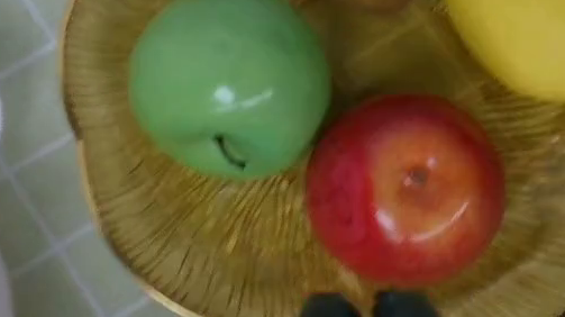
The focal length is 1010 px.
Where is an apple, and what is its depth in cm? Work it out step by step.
Location: (404, 166)
Endpoints: (336, 121), (474, 258)
Size in pixels = √((474 − 336)² + (258 − 121)²) = 194 px
True size ≈ 7.3 cm
Distance from the camera = focal length × true size ÷ size in pixels = 1010 × 7.3 ÷ 194 = 38.0 cm
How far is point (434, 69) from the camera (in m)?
0.45
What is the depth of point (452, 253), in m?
0.38
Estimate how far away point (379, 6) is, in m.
0.42
